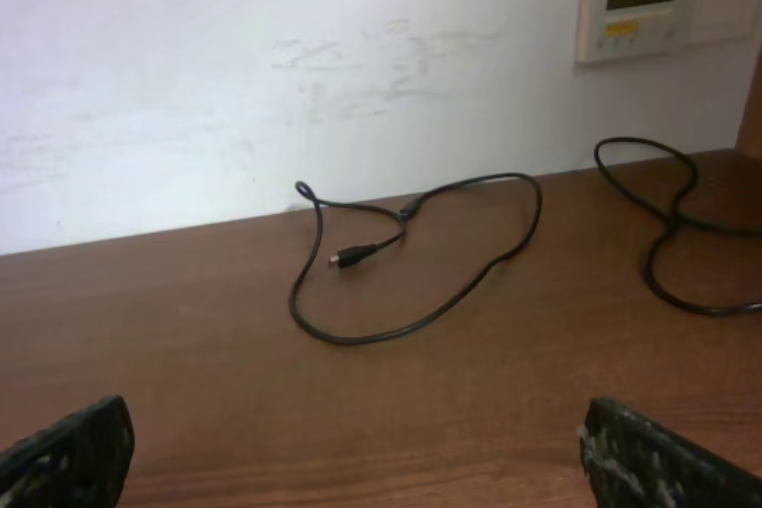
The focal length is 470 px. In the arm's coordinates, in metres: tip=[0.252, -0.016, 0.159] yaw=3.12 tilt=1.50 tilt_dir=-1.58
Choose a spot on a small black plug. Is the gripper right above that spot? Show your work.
Small black plug: at (352, 254)
Where the gripper would land: below the image
Gap right in the image ≈ -0.032 m
Gap up in the image ≈ 0.356 m
Image right, in the arm's axes = (cos(yaw), sin(yaw)) = (cos(3.12), sin(3.12)) = (-1.000, 0.022)
Image up, in the arm's axes = (-sin(yaw), cos(yaw)) = (-0.022, -1.000)
Move = gap right · image right + gap up · image up = -0.032 · (-1.000, 0.022) + 0.356 · (-0.022, -1.000) = (0.024, -0.357) m
Goal = tip + move = (0.252, -0.016) + (0.024, -0.357) = (0.276, -0.373) m
Distance to move = √(0.024² + (-0.357)²) = 0.358 m
Lined up (within 0.02 m)? 0.358 ≥ 0.02, so no
